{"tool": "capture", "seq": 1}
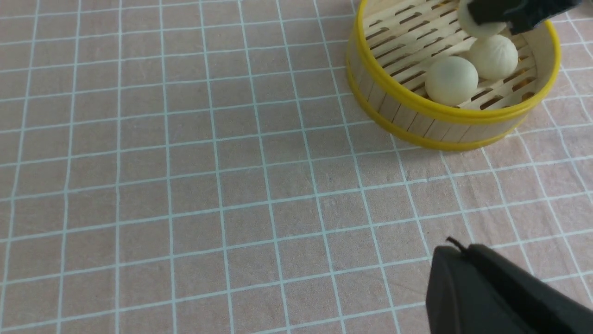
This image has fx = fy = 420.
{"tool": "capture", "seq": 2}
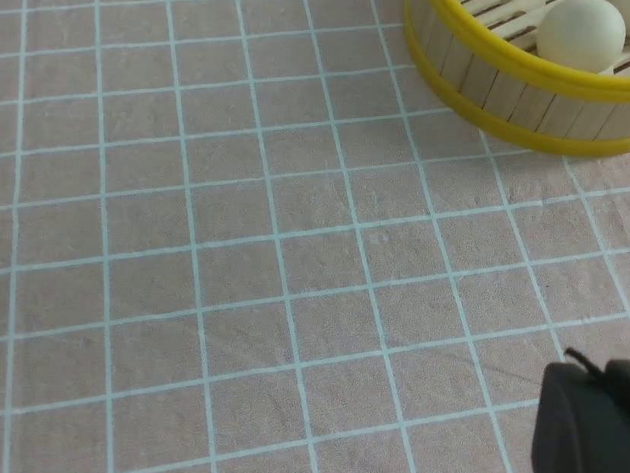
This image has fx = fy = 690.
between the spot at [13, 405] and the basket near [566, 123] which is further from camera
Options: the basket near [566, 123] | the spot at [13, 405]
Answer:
the basket near [566, 123]
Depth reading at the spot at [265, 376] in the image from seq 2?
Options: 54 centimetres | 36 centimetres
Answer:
36 centimetres
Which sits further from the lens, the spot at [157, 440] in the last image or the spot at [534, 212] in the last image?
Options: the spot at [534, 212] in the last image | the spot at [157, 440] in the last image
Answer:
the spot at [534, 212] in the last image
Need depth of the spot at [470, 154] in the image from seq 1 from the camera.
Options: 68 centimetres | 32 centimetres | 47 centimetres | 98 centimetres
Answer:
47 centimetres
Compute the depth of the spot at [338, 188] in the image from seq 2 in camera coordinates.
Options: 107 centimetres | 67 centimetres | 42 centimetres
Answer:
42 centimetres
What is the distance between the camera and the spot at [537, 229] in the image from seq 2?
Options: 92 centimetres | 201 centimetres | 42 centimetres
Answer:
42 centimetres
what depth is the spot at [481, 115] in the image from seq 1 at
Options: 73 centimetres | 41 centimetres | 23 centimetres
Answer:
41 centimetres
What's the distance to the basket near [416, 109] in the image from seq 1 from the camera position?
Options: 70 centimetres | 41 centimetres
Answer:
41 centimetres
